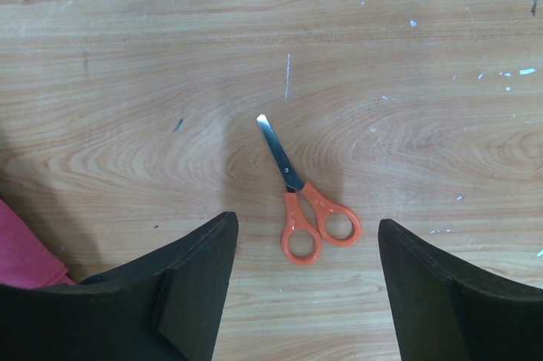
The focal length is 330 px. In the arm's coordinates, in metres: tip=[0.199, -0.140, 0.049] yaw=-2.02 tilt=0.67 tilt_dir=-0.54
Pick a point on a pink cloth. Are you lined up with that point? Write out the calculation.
Pink cloth: pixel (20, 266)
Where the gripper would land if lowered vertically: (302, 201)
Offset right in the image ≈ -0.133 m
Offset up in the image ≈ -0.022 m
Image right, in the arm's axes = (cos(yaw), sin(yaw)) = (cos(-2.02), sin(-2.02)) = (-0.434, -0.901)
Image up, in the arm's axes = (-sin(yaw), cos(yaw)) = (0.901, -0.434)
Move = offset right · image right + offset up · image up = -0.133 · (-0.434, -0.901) + (-0.022) · (0.901, -0.434) = (0.038, 0.129) m
Goal = tip + move = (0.199, -0.140) + (0.038, 0.129) = (0.237, -0.011) m
Length of the move = √(0.038² + 0.129²) = 0.134 m
Lined up (within 0.02 m)? 0.134 ≥ 0.02, so no
